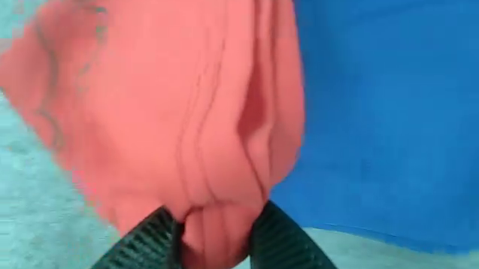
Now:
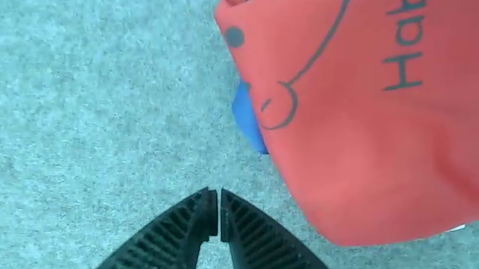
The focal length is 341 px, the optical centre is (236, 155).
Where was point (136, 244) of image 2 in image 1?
on the gripper
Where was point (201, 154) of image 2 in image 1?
hidden
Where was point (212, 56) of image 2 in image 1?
hidden
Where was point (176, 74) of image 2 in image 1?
hidden
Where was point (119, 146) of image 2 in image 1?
hidden
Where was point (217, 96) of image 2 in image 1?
hidden
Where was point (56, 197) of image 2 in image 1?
out of view
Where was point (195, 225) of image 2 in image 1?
on the gripper
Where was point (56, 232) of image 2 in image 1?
out of view
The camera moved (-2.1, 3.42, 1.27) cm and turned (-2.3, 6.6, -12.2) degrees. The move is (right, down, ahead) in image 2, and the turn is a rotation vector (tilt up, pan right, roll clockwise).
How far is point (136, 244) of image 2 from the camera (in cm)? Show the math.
Same point in image 1: it moves with the camera, so can't triangulate
Estimated depth: about 9.8 cm
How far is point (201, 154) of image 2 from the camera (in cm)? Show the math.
Same point in image 1: hidden, so can't triangulate
Estimated depth: about 21.4 cm
